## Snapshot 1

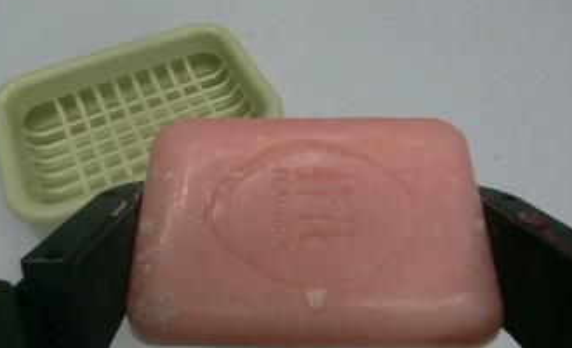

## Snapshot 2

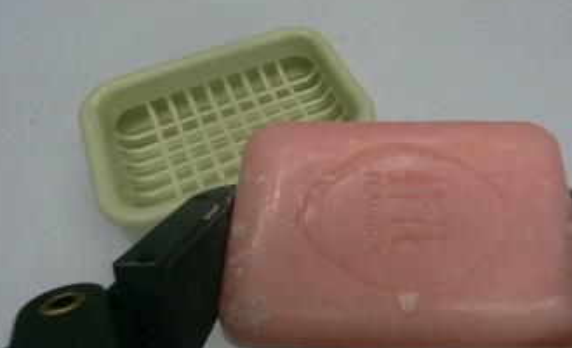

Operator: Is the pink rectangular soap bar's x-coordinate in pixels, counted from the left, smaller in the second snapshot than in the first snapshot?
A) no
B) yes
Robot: A
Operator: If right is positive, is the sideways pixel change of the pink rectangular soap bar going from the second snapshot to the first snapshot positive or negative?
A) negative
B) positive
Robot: A
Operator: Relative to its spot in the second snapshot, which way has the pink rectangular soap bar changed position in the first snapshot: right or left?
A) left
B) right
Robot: A
